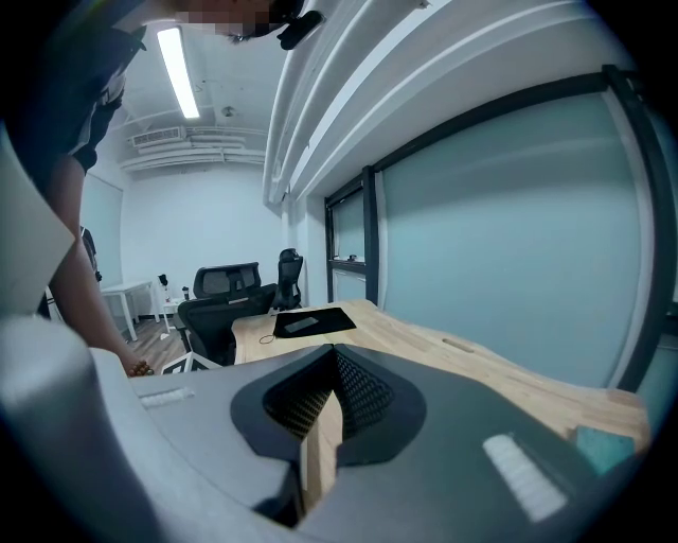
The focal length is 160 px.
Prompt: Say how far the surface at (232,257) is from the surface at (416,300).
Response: Around 9.2 feet.

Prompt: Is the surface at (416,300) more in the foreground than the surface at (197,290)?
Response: Nope.

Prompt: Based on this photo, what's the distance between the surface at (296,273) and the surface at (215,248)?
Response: Around 5.2 feet.

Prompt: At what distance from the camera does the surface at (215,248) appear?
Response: Around 7.6 feet.

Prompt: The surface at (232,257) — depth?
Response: Around 8.0 feet.

